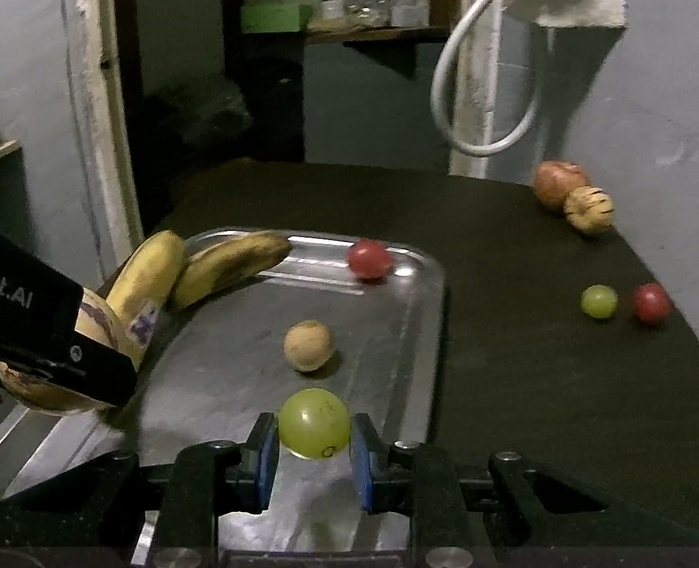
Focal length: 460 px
- What's the length of the vector from the surface at (x=356, y=131) to the green grape at (x=313, y=424)? I need it in cm. Reply in plain English.
- Straight line: 112.3 cm.
- Does the surface at (x=652, y=305) appear closer to the camera than the green grape at (x=313, y=424) in this picture?
- nope
- Based on this photo, what's the distance between the surface at (x=199, y=60) and the surface at (x=652, y=305)? I need it in cm. Reply in plain English.
- Somewhere around 199.5 cm.
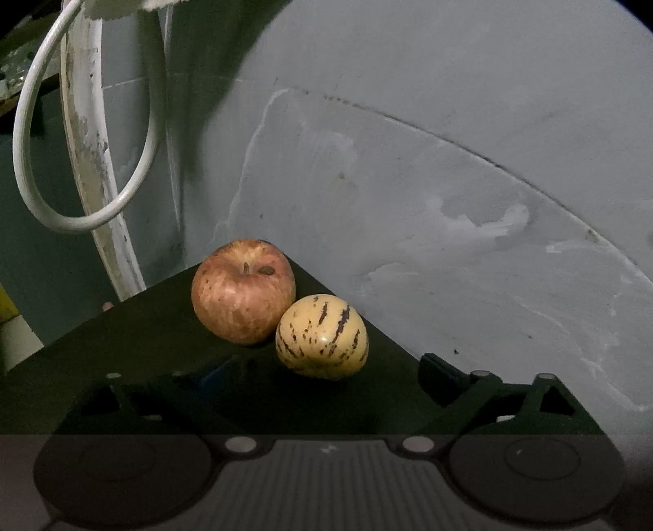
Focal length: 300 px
- What's the length of the vector from the striped melon at (x=323, y=335) to the apple at (x=243, y=292)? I need it in cm. Reply in plain English.
- Straight line: 5.0 cm.
- Does the surface at (x=414, y=108) appear closer to the camera than the surface at (x=284, y=226) in this picture?
- yep
- Based on this photo, what's the distance between the surface at (x=462, y=354) and the surface at (x=560, y=389)? I need it in cm. Reply in plain English.
- Somewhere around 10.7 cm.
